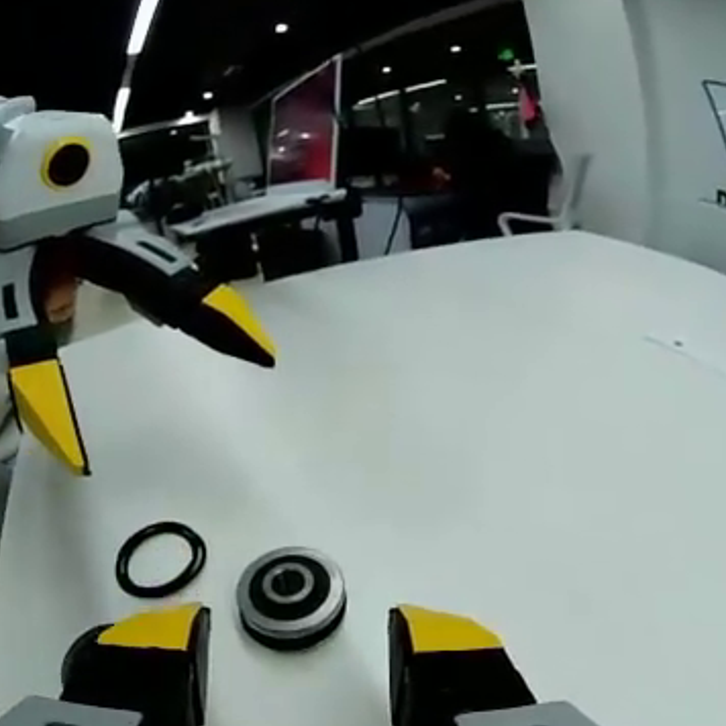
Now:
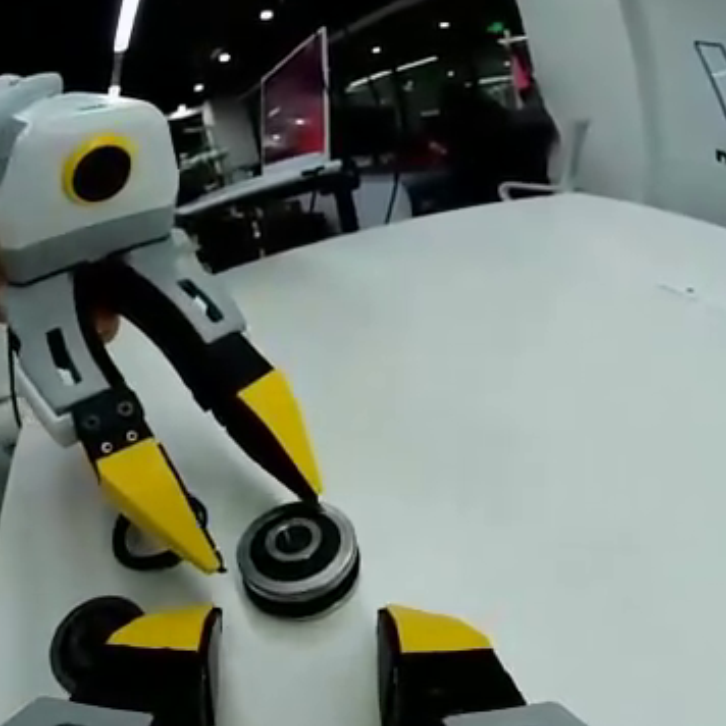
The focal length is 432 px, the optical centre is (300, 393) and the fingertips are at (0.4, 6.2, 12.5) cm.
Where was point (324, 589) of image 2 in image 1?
[315, 628]
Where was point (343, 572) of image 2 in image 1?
[332, 613]
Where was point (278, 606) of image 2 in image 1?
[273, 641]
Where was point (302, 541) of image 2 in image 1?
[296, 585]
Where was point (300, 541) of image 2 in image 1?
[294, 585]
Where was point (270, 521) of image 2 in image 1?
[266, 563]
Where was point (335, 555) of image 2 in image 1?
[325, 599]
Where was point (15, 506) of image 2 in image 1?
[17, 522]
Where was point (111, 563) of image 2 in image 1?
[114, 589]
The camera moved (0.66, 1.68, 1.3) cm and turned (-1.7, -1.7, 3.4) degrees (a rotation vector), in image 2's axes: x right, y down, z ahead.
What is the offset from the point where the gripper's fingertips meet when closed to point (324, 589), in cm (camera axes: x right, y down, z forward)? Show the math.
In image 1: (315, 628)
Lens distortion: too large to triangulate
Estimated depth ~ 12.8 cm
Right of the camera ~ 0.8 cm
Down from the camera ~ 6.3 cm
Offset = (right, down, depth) - fingertips = (0.8, 6.3, 12.8) - (0.4, 6.2, 12.5) = (0.4, 0.1, 0.3) cm
Between the fingers? yes
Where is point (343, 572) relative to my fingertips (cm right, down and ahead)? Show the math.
In image 1: (332, 613)
Lens distortion: too large to triangulate
Estimated depth ~ 13.1 cm
Right of the camera ~ 1.4 cm
Down from the camera ~ 5.8 cm
Offset = (right, down, depth) - fingertips = (1.4, 5.8, 13.1) - (0.4, 6.2, 12.5) = (1.0, -0.4, 0.6) cm
Between the fingers? maybe
